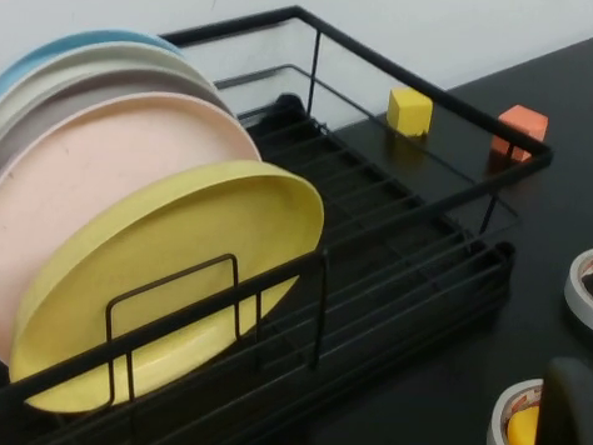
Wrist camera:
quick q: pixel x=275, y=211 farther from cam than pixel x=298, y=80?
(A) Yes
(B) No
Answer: (B)
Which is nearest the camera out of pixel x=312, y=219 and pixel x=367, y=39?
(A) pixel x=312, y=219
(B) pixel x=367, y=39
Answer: (A)
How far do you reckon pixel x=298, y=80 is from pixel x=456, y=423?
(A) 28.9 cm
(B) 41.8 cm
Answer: (B)
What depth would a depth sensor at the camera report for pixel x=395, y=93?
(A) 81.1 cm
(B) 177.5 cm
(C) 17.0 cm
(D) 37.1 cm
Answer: (A)
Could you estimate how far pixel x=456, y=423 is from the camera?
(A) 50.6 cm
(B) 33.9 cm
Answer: (A)
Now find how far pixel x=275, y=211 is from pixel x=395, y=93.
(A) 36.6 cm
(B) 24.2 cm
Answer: (A)
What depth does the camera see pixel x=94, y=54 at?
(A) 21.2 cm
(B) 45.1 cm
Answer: (B)
